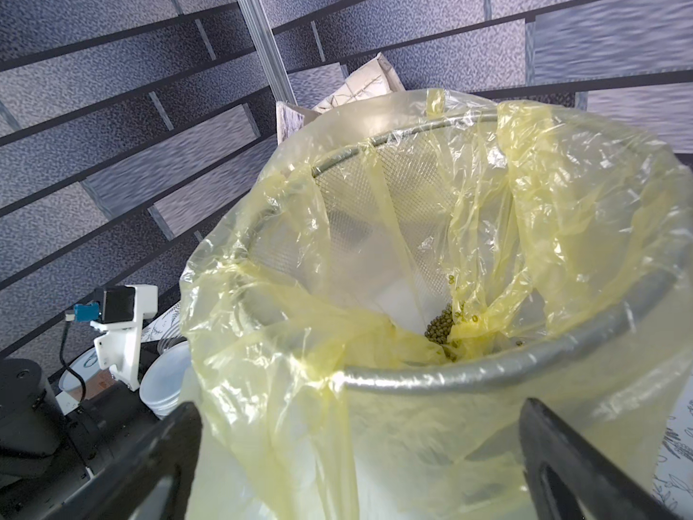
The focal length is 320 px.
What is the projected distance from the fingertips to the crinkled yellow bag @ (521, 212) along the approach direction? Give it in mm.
160 millimetres forward.
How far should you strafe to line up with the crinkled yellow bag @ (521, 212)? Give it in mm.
Around 122 millimetres to the right.
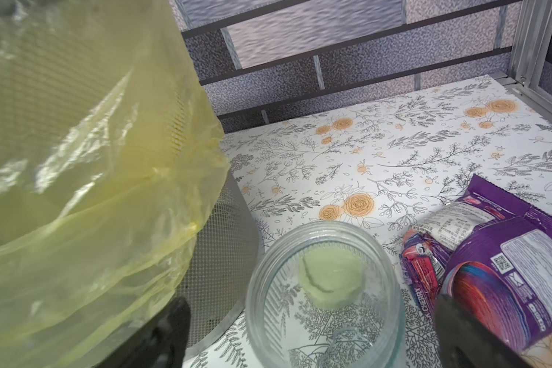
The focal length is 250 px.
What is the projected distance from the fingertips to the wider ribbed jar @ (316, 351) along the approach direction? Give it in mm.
67 millimetres forward.
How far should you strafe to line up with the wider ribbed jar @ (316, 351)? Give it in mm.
Around 6 millimetres to the right.
